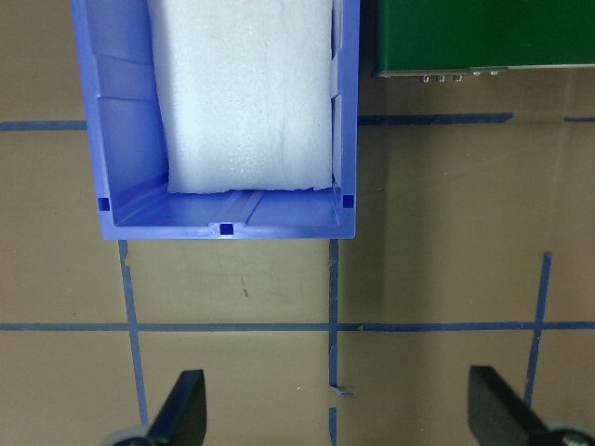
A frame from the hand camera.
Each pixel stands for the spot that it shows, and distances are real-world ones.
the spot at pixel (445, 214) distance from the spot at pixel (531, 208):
3.7 inches
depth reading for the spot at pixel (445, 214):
19.0 inches
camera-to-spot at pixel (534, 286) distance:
19.9 inches
